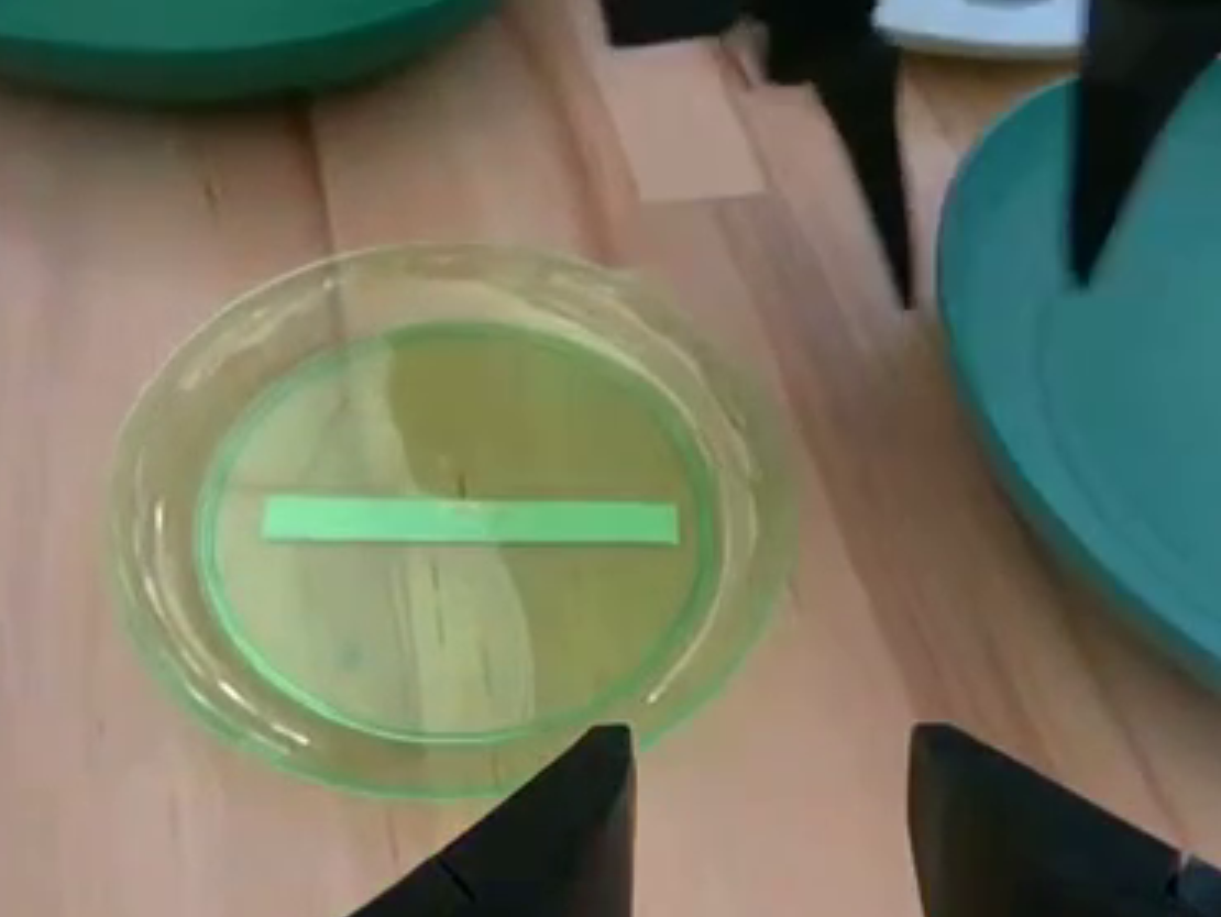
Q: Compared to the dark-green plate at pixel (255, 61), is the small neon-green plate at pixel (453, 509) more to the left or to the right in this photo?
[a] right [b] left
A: a
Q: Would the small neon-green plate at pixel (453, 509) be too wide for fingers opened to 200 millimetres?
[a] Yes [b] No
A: b
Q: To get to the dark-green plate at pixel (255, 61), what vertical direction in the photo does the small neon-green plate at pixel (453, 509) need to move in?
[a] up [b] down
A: a
